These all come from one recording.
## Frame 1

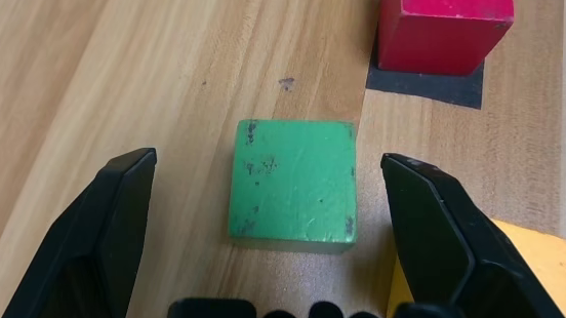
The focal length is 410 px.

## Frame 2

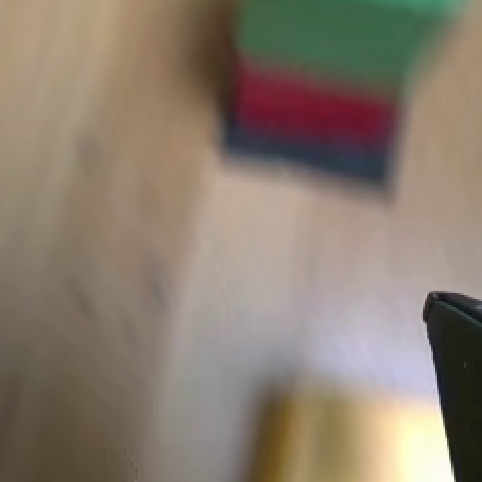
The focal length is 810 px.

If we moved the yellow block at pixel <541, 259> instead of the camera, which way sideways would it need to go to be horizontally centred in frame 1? Left
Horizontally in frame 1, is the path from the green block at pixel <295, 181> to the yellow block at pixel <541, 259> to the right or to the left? Right
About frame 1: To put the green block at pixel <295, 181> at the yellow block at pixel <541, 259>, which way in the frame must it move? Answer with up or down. Down
